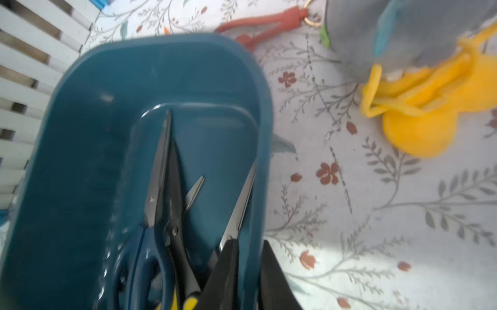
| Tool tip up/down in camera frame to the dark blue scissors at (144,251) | Down. |
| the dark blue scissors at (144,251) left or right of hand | Left. |
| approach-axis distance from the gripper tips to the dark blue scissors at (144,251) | 2.7 cm. |
